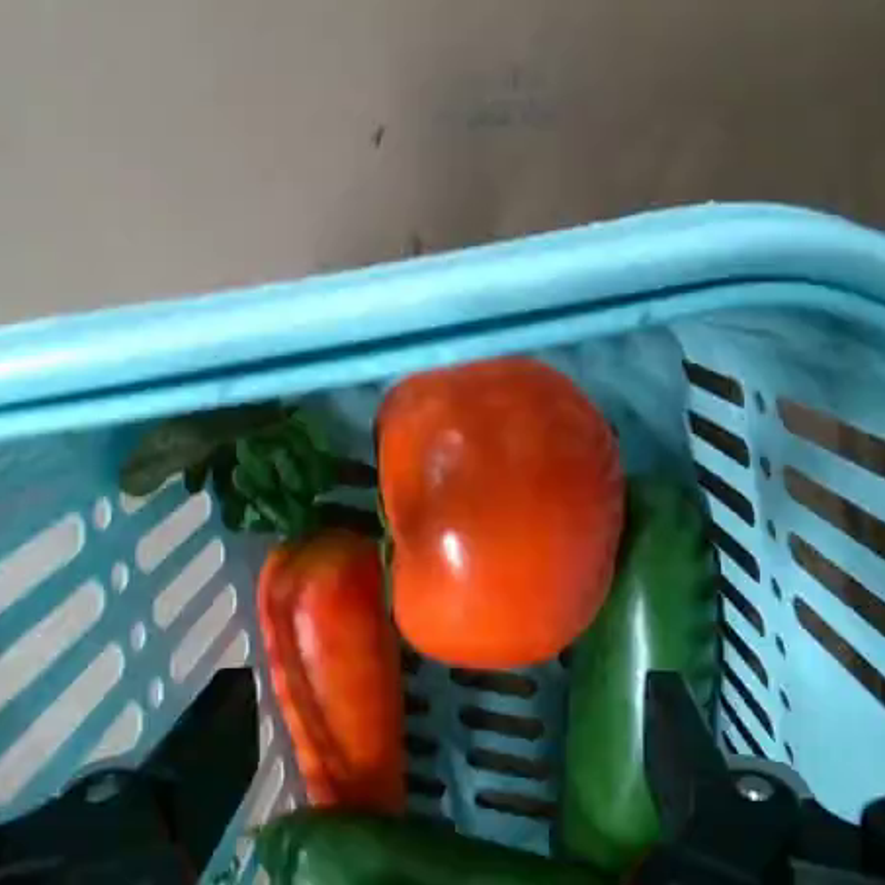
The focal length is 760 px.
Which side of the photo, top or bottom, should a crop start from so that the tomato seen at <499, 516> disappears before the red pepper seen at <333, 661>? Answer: Top.
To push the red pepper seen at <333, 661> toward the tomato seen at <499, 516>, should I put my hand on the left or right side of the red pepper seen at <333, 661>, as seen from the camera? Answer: Left.
